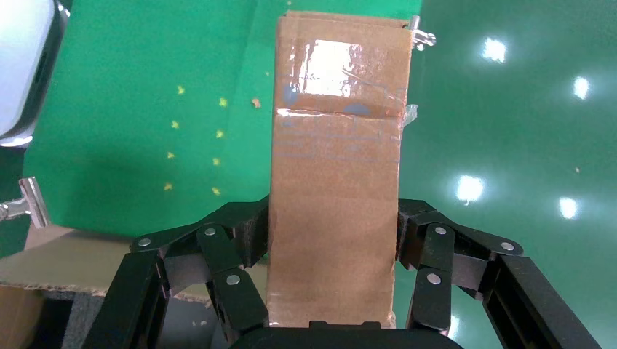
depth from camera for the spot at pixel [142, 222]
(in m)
0.507
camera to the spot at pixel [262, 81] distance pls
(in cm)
55.1
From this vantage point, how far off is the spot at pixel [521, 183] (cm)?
69.8
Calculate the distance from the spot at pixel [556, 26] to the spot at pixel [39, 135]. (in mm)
1052
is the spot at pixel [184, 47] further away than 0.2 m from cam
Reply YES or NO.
YES
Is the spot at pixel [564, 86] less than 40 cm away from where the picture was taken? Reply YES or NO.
NO
